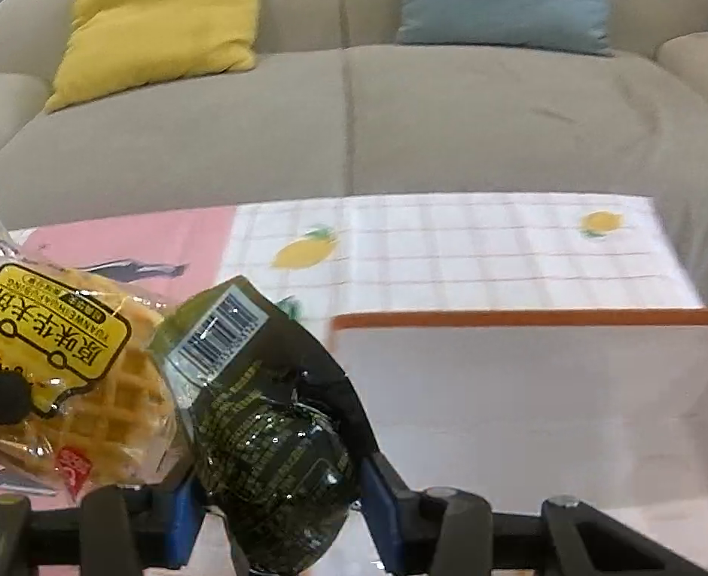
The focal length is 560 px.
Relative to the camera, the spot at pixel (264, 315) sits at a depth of 14.7 cm.
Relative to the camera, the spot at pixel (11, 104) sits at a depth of 107.6 cm.
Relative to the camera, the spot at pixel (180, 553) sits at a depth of 8.7 cm.
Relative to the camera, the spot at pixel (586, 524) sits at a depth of 8.0 cm.
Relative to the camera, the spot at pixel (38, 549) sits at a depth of 7.4 cm.
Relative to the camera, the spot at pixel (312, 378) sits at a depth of 13.9 cm.
